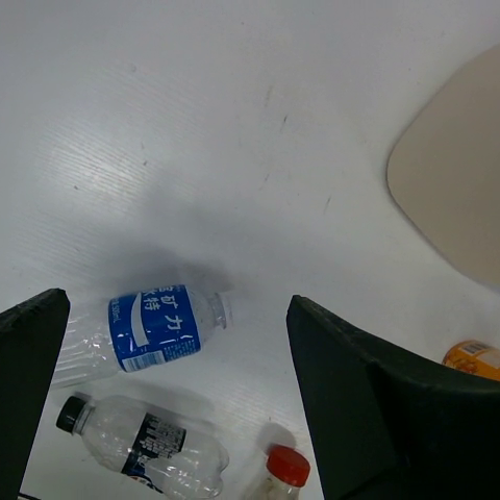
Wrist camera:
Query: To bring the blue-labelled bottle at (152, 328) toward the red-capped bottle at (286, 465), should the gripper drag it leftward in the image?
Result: no
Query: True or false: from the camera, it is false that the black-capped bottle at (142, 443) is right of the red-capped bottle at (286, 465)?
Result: true
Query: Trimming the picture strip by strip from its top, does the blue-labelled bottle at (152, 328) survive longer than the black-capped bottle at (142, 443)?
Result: no
